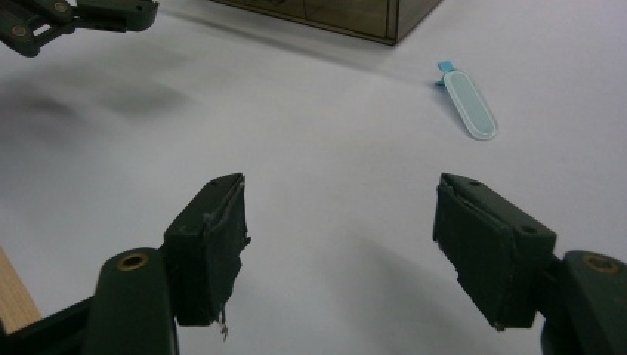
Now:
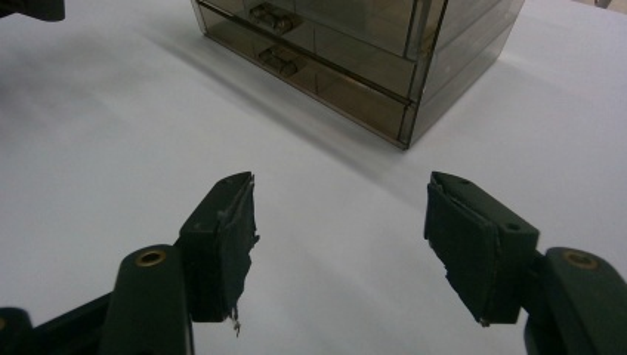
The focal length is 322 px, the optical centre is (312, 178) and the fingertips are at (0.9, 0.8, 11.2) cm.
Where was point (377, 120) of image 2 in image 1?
[364, 26]
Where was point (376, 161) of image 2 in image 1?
[368, 59]
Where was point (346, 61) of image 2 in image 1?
out of view
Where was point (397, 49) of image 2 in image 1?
out of view
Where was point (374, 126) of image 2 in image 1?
[361, 32]
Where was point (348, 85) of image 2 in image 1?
[335, 4]
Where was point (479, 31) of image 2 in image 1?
out of view
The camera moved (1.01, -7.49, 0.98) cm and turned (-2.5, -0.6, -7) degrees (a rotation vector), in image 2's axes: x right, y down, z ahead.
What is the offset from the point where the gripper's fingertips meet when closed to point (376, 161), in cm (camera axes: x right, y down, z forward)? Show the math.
In image 1: (368, 59)
Lens distortion: small
With the camera's turn undone = (368, 59) rotated by (2.5, 0.6, 7) degrees = (388, 51)
Parallax in y = 51 - 161 = -110 px
Pixels from centre = 51 - 178 = -127 px
Depth = (focal length × move down - pixels from centre × move ahead) / parallax = (322 × (-7.49) - (-127) × 0.98) / (-110) = (-2411.78 - (-124.46)) / (-110) = -2287.32 / (-110) = 20.8 cm
Right of the camera = (x - centre x) × depth / focal length = (376 - 312) × 20.8 / 322 = 4.1 cm
Down from the camera = (y - centre y) × depth / focal length = (161 - 178) × 20.8 / 322 = -1.1 cm
From the fingertips = (right, down, depth) - fingertips = (4.1, -1.1, 20.8) - (0.9, 0.8, 11.2) = (3.2, -1.9, 9.6) cm
Between the fingers? no
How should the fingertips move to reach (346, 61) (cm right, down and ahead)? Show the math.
In image 1: out of view, so can't triangulate
Depth ≈ 19.3 cm
Right of the camera = (x - centre x) × depth / focal length = (346 - 312) × 19.3 / 322 = 2.0 cm
Down from the camera = (y - centre y) × depth / focal length = (61 - 178) × 19.3 / 322 = -7.0 cm
From the fingertips = (right, down, depth) - fingertips = (2.0, -7.0, 19.3) - (0.9, 0.8, 11.2) = (1.1, -7.8, 8.1) cm
Between the fingers? no
